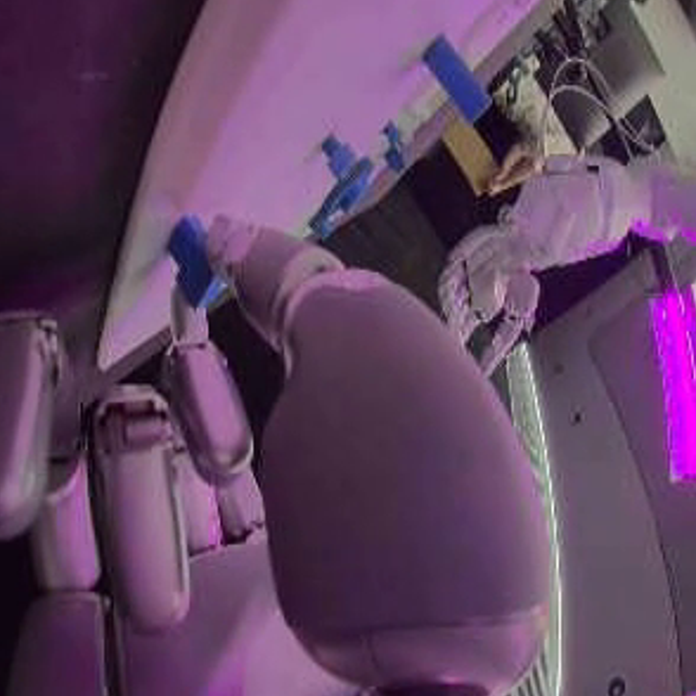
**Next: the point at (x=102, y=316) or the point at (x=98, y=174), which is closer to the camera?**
the point at (x=98, y=174)

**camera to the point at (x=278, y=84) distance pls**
7.6 centimeters

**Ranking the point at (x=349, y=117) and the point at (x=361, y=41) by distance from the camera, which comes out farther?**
the point at (x=349, y=117)

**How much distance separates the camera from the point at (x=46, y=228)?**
6.1 centimeters

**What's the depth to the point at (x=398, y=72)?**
13.3 centimeters

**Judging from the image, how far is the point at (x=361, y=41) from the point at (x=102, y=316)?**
14.1 centimeters

